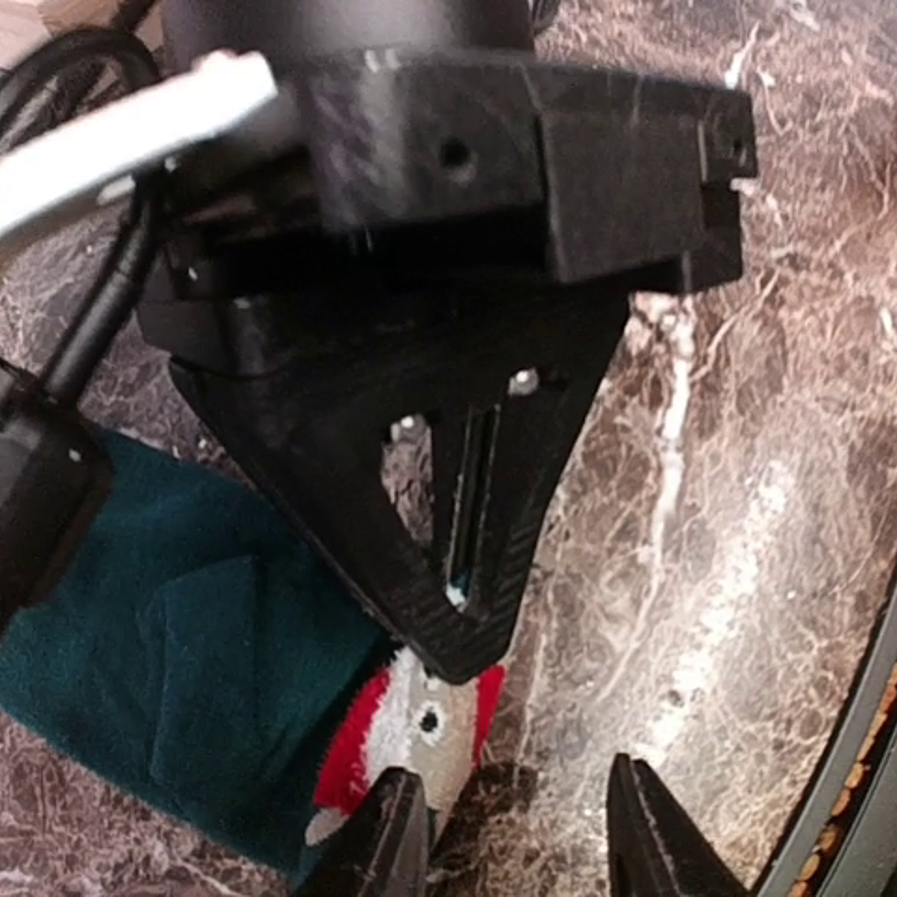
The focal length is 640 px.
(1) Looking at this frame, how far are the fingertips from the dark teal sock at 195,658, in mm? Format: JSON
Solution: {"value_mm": 78}
